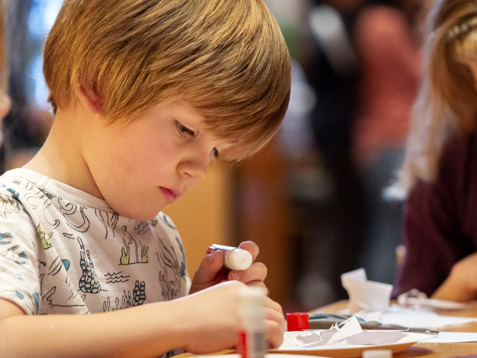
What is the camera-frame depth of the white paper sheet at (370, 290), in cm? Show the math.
Edges: (343, 287), (392, 287)
Physical size across the view ≈ 4.3 cm
Apparent size = 392 − 343 = 49 px
Focal length ≈ 2050 px
Distance from the camera = focal length × physical size / apparent size = 2050 × 4.3 / 49 = 179.9 cm
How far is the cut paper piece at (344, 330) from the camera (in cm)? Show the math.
Edges: (326, 344), (362, 330)
Physical size across the view ≈ 2.9 cm
Apparent size = √((362 − 326)² + (344 − 330)²) = 39 px
Distance from the camera = focal length × physical size / apparent size = 2050 × 2.9 / 39 = 152.4 cm
